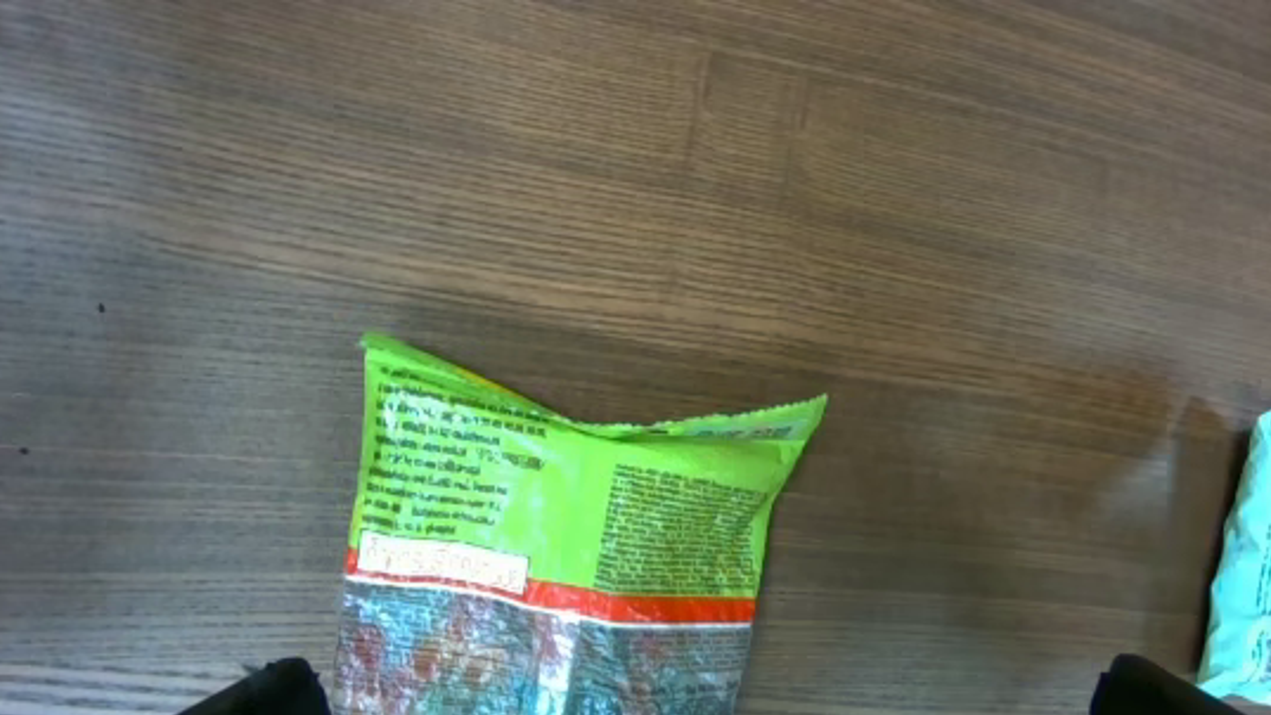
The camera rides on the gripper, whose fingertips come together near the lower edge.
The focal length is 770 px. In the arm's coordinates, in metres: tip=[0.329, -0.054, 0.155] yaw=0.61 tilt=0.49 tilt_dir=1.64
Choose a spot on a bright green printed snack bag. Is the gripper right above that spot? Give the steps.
Bright green printed snack bag: pixel (557, 536)
Where the gripper would land: (585, 523)
Offset right in the picture ~ -0.008 m
Offset up in the picture ~ -0.003 m
Picture right, in the arm's axes = (cos(yaw), sin(yaw)) = (cos(0.61), sin(0.61)) = (0.820, 0.573)
Picture up, in the arm's axes = (-sin(yaw), cos(yaw)) = (-0.573, 0.820)
Move = offset right * picture right + offset up * picture up = -0.008 * (0.820, 0.573) + (-0.003) * (-0.573, 0.820) = (-0.005, -0.007) m
New position = tip + move = (0.329, -0.054) + (-0.005, -0.007) = (0.324, -0.061) m
Length of the move = sqrt((-0.005)**2 + (-0.007)**2) = 0.009 m
Lined up (within 0.02 m)? 0.009 < 0.02, so yes
